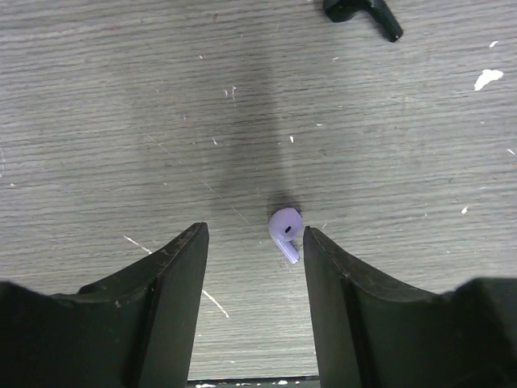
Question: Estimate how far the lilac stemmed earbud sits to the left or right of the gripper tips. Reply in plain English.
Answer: The side-to-side move that centers the gripper on the lilac stemmed earbud is 1.6 centimeters to the right.

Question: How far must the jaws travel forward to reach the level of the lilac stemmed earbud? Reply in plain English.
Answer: To be level with the lilac stemmed earbud, the gripper must still advance 0.7 centimeters.

